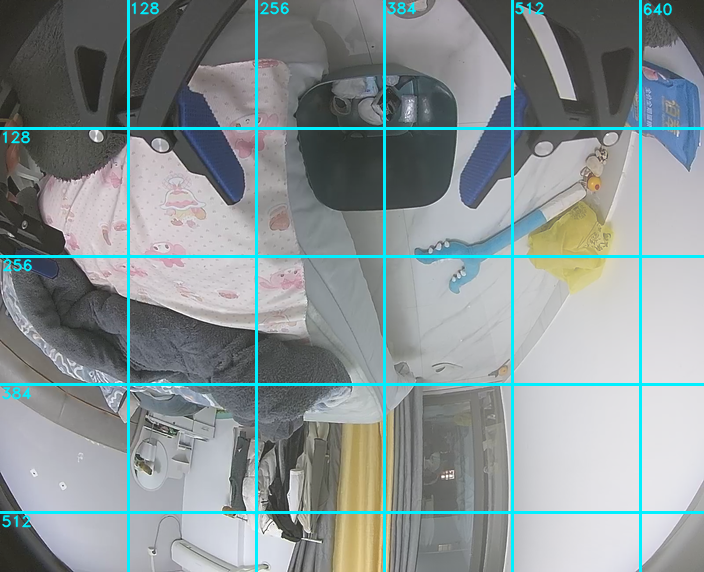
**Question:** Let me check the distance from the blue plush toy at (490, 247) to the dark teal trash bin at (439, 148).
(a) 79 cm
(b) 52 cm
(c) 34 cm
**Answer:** (b) 52 cm

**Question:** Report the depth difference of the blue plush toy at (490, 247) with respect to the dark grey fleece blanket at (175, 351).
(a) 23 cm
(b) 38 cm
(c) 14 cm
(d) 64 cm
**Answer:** (b) 38 cm

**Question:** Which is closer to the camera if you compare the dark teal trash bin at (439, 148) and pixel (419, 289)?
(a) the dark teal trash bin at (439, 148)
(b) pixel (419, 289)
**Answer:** (a) the dark teal trash bin at (439, 148)

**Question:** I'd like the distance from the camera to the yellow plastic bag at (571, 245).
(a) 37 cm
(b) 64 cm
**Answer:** (b) 64 cm

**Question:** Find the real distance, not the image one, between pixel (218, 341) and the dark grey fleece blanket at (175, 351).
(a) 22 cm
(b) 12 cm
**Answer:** (b) 12 cm

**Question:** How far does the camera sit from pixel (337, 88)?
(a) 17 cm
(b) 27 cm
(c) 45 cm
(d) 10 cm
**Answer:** (c) 45 cm

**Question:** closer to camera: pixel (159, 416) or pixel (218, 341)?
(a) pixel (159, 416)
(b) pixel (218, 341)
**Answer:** (b) pixel (218, 341)

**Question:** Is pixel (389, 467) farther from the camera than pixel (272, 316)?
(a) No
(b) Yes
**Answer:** (b) Yes

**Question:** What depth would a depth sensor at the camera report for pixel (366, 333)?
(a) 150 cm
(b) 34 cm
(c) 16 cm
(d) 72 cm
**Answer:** (d) 72 cm

